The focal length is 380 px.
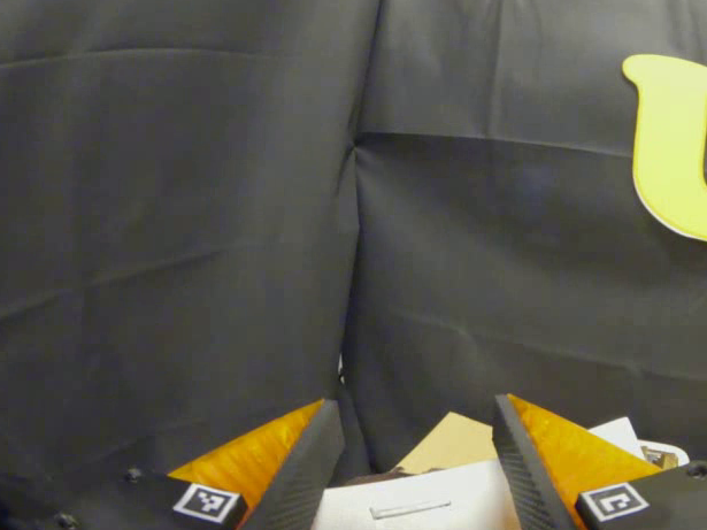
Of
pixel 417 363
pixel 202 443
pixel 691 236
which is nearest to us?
pixel 691 236

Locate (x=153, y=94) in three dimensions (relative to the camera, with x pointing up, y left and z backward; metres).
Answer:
(0.270, 0.305, -0.424)

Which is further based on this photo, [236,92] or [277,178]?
[277,178]

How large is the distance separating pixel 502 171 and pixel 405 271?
0.310 meters

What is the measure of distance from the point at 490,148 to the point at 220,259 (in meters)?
0.509

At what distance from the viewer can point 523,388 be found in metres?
0.648

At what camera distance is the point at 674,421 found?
44.1 centimetres

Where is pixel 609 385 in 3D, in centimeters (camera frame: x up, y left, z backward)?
(-26.8, -46.6, -52.8)

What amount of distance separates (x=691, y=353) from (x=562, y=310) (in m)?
0.271

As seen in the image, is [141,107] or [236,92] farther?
[236,92]

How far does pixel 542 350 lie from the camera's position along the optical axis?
1.988 feet

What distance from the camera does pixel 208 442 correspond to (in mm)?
626

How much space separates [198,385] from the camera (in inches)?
23.55

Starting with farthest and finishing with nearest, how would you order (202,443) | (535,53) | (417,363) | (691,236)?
1. (417,363)
2. (202,443)
3. (535,53)
4. (691,236)

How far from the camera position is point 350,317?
90.3 centimetres

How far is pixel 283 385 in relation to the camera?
72.5cm

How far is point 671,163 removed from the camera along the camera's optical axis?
1.254 feet

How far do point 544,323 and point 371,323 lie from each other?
405 millimetres

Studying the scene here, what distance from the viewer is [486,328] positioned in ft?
2.204

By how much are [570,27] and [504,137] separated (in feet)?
0.907

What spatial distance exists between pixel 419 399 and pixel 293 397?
30.4cm

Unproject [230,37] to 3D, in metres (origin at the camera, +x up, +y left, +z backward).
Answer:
(0.408, 0.220, -0.465)

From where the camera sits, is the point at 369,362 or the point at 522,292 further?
the point at 369,362
